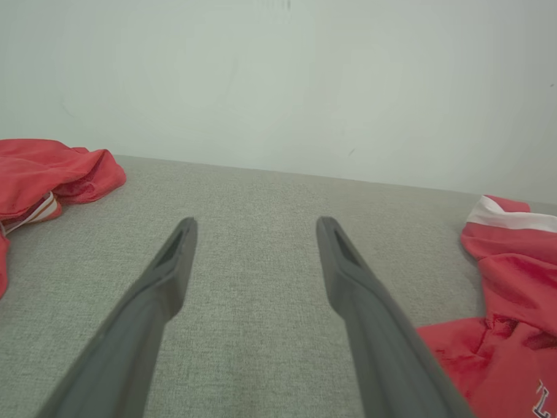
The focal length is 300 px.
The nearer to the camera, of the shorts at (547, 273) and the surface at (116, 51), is the shorts at (547, 273).
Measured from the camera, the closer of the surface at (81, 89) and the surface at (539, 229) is the surface at (539, 229).
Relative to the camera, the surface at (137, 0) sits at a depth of 49.0 cm.
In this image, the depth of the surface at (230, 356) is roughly 19.0 cm.
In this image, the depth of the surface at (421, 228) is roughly 37.0 cm.
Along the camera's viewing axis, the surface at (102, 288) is 21.4 cm out.
